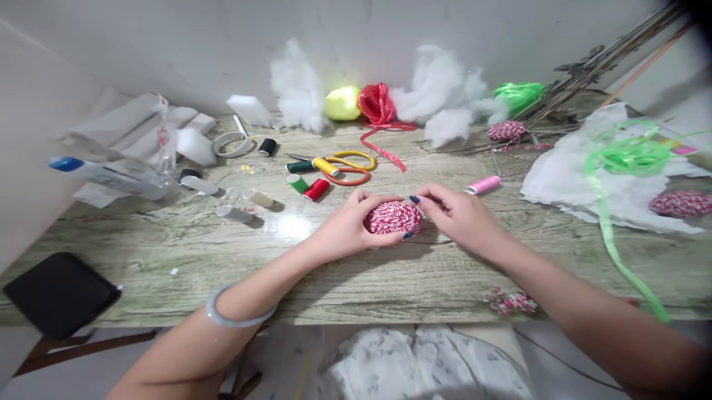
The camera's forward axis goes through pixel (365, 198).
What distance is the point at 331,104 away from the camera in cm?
39.7

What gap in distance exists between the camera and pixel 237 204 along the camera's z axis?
1.044 feet

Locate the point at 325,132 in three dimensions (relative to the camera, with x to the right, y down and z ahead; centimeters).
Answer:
(-9.4, -20.5, 40.8)

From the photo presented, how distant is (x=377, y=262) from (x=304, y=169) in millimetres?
259

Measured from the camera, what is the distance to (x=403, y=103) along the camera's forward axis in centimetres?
38.2

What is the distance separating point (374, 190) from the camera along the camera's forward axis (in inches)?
12.49

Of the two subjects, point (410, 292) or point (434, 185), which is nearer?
point (434, 185)

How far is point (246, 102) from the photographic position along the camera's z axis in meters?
0.375

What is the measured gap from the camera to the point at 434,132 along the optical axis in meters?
0.335

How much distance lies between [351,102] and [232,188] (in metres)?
0.347

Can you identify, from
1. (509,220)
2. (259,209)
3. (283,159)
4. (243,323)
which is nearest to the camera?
(243,323)

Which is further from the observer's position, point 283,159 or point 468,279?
point 283,159

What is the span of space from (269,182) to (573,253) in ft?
1.662

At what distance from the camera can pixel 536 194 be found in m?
0.276

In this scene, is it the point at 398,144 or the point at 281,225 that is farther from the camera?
the point at 398,144

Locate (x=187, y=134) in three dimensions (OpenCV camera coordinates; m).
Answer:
(-0.360, -0.173, 0.352)

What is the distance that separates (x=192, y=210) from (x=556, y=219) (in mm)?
614

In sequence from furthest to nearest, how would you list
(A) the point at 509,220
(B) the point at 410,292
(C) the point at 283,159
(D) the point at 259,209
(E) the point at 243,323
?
(C) the point at 283,159
(D) the point at 259,209
(A) the point at 509,220
(B) the point at 410,292
(E) the point at 243,323

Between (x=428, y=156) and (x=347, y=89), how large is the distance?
0.270 meters

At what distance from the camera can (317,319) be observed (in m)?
0.218

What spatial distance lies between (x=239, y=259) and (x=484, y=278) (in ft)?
1.152

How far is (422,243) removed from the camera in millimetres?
262

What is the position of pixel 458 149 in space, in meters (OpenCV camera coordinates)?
(0.194, -0.137, 0.364)
